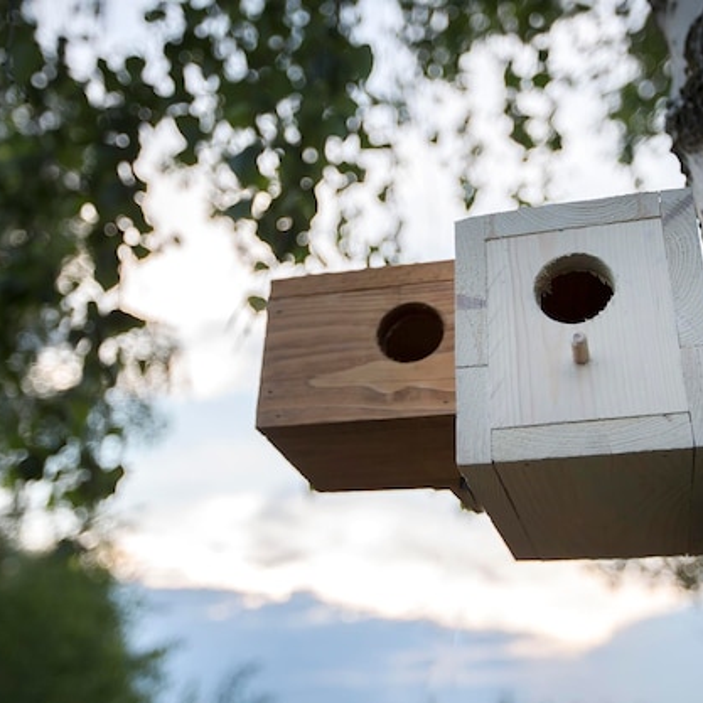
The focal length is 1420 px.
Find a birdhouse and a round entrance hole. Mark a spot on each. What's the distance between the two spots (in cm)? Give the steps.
Birdhouse: pixel (590, 380), depth ~ 84.7 cm
Round entrance hole: pixel (574, 289), depth ~ 101.7 cm
Difference across the image ~ 6.3 cm
Depth difference = 101.7 - 84.7 = 17.0 cm
Straight-line distance = sqrt(difference across the image**2 + depth difference**2) = sqrt(6.3**2 + 17.0**2) = 18.1 cm
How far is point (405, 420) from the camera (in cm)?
93.8
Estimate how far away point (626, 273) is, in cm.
89.4
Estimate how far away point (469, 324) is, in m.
0.893
